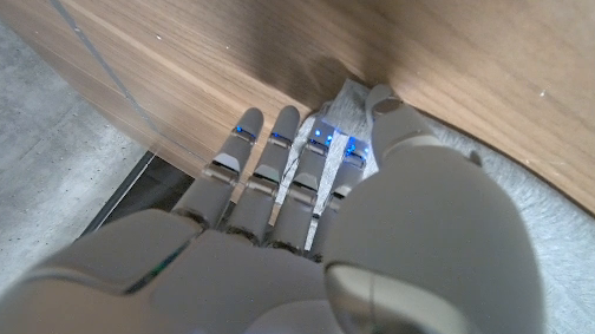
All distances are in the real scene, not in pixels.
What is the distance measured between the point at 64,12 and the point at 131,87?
72mm

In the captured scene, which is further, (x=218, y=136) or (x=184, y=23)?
(x=218, y=136)

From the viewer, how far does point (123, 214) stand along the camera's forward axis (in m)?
0.69

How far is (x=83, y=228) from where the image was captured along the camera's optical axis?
67.2cm

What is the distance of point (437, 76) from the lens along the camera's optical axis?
0.347ft

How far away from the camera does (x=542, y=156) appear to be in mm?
108

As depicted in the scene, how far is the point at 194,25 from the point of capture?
0.519ft

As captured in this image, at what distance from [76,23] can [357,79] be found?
0.25m

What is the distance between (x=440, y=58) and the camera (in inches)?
3.95

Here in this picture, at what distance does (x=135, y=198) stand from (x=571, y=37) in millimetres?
822

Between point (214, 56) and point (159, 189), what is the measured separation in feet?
2.16

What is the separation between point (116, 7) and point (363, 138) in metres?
0.18

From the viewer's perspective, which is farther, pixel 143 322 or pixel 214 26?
pixel 214 26

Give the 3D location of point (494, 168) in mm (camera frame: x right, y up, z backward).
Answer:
(94, -1, -121)

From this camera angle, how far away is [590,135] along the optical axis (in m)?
0.09

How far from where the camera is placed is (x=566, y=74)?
3.29 inches

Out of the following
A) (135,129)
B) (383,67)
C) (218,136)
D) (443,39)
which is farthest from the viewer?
(135,129)

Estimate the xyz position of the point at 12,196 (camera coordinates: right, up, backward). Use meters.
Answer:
(-0.577, -0.057, -0.548)

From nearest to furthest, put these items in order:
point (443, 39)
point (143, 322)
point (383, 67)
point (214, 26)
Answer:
point (143, 322) → point (443, 39) → point (383, 67) → point (214, 26)

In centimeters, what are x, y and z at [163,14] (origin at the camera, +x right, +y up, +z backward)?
(-8.0, 8.4, -16.5)

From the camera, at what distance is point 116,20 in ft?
0.65

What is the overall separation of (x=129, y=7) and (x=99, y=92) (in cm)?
22.8
